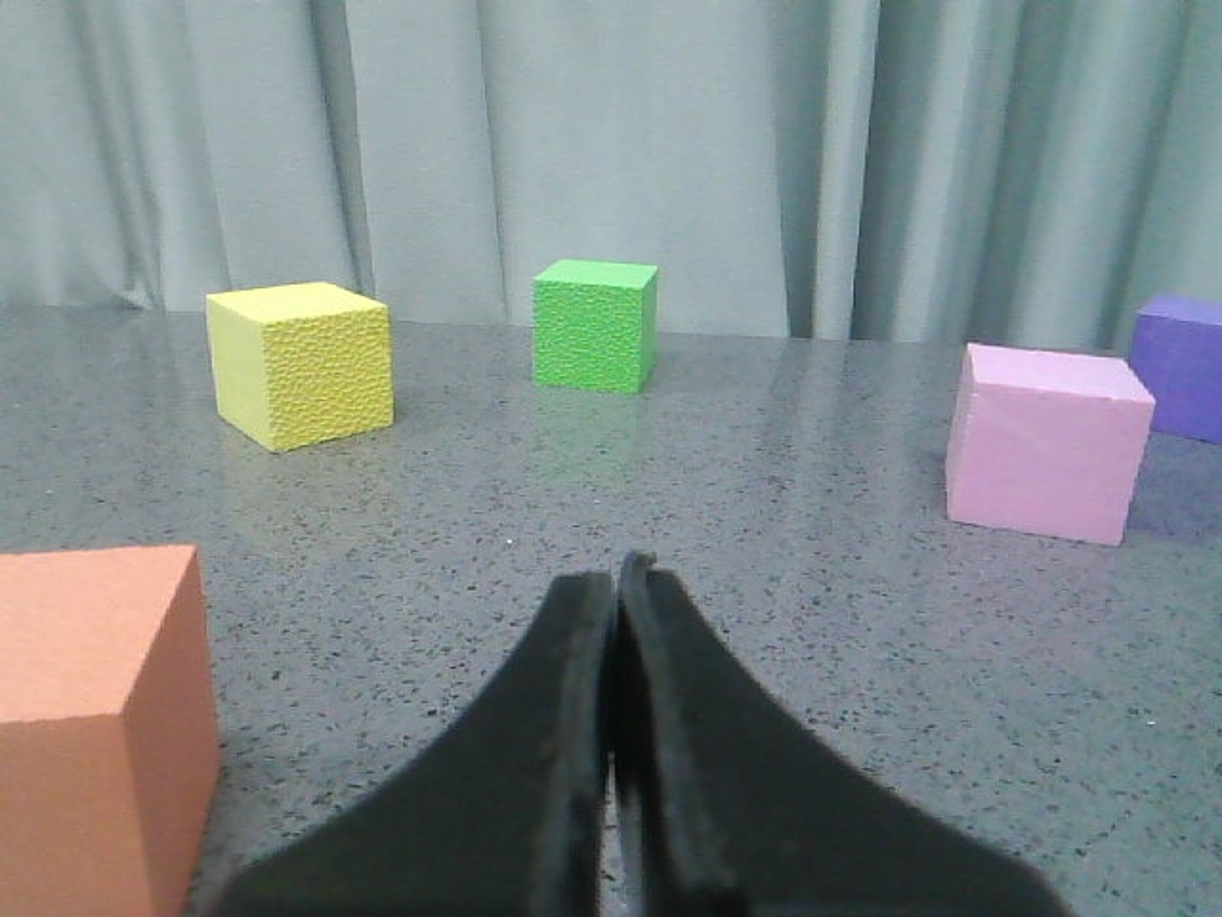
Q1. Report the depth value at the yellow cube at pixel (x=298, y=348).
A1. 410 mm

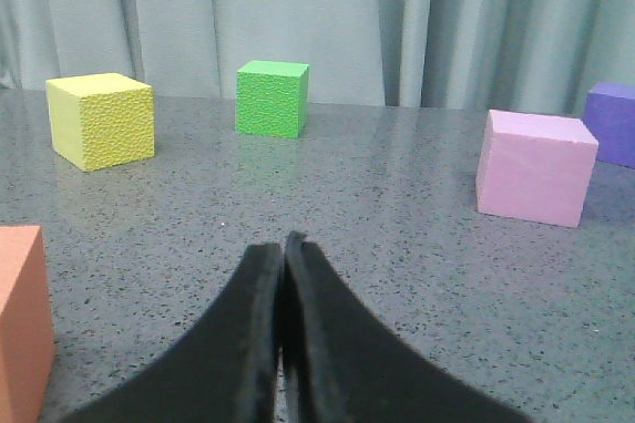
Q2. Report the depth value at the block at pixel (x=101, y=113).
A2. 410 mm

